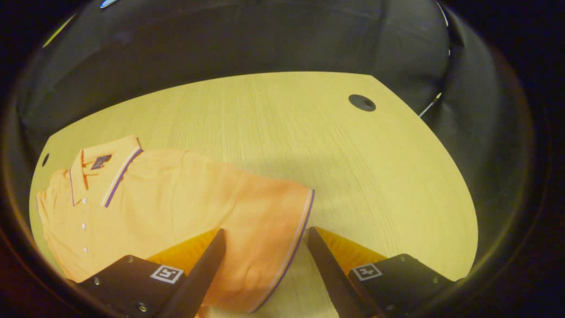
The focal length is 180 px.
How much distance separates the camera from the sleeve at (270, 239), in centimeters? 14.0cm.
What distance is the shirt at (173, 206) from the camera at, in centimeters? 14.9cm.
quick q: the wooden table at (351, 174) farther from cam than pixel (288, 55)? No.
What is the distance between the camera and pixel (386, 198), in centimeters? 16.8cm.
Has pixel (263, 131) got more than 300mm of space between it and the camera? No.
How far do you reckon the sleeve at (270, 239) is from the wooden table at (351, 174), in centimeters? 11.7cm.
